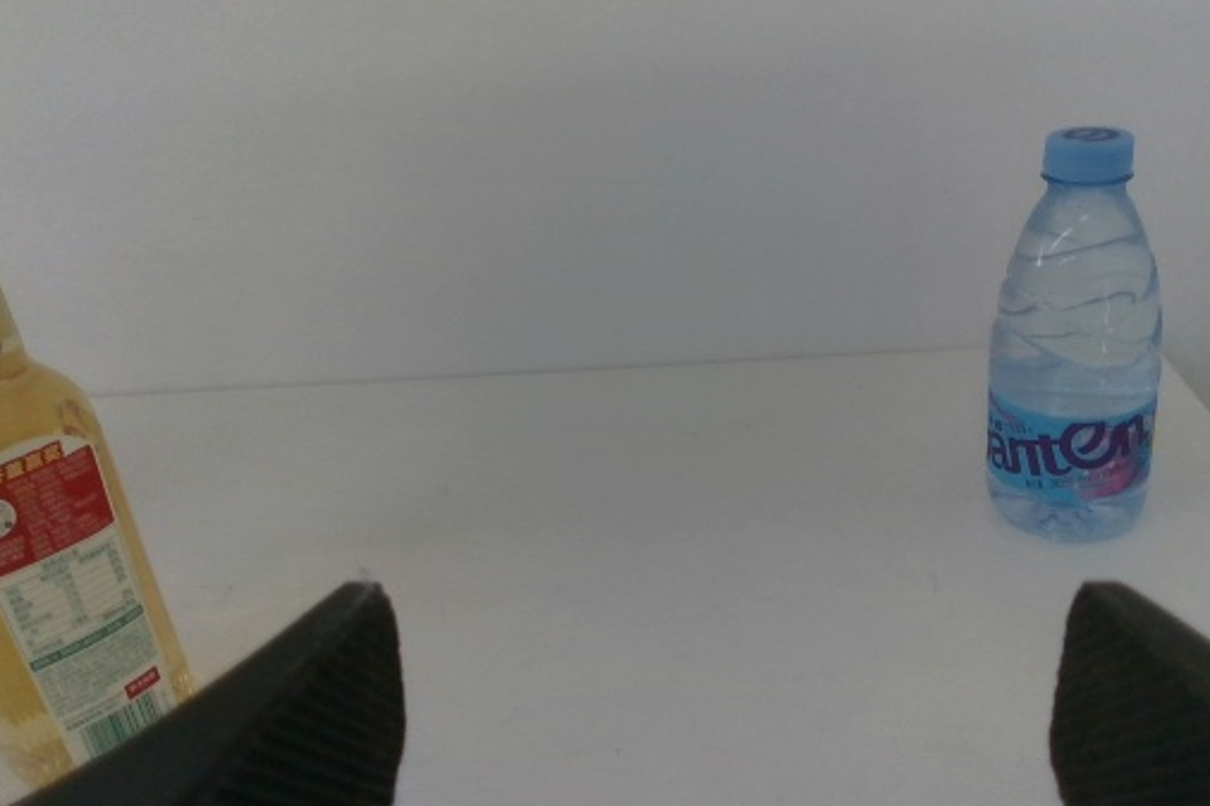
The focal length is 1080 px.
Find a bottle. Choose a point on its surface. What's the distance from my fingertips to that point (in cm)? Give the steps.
Where the fingertips would meet: pixel (723, 672), depth ≈ 11.9 cm
Bottle: pixel (1079, 312), depth ≈ 41.5 cm
Forward = object depth - fingertip depth = 41.5 - 11.9 = 29.6 cm
Right of the fingertips ≈ 15.4 cm
Down from the fingertips ≈ -5.8 cm
Total distance = √(forward² + right² + down²) = √(29.6² + 15.4² + (-5.8)²) = 33.9 cm
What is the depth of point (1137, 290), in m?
0.415
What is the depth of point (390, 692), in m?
0.115
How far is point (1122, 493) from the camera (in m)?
0.439
